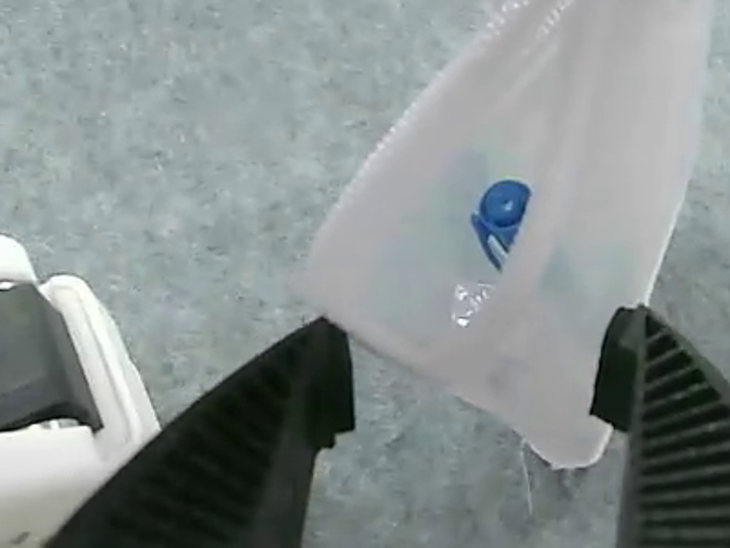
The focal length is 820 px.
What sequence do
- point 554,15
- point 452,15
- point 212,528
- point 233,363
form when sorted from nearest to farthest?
point 212,528, point 554,15, point 233,363, point 452,15

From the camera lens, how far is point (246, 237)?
1.080 ft

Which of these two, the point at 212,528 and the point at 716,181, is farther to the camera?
the point at 716,181

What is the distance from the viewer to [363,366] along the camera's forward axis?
314mm

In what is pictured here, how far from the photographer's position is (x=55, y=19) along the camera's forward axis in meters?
0.361

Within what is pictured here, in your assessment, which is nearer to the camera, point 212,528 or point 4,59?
point 212,528

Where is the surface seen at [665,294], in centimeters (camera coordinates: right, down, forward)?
(12.1, 0.8, 32.9)

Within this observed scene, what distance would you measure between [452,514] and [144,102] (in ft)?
0.675

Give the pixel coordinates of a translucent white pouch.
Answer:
(534, 241)

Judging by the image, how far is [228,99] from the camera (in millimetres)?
351

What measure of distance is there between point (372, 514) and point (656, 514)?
21.2 centimetres

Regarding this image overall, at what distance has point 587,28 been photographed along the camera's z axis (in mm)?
146

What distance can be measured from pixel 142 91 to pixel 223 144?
0.042 meters

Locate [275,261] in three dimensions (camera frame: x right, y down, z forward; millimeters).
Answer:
(-35, -5, 326)

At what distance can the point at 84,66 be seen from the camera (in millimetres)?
354

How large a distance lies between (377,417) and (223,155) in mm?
124

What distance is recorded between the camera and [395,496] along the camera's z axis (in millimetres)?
298

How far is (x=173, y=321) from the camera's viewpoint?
31.7cm
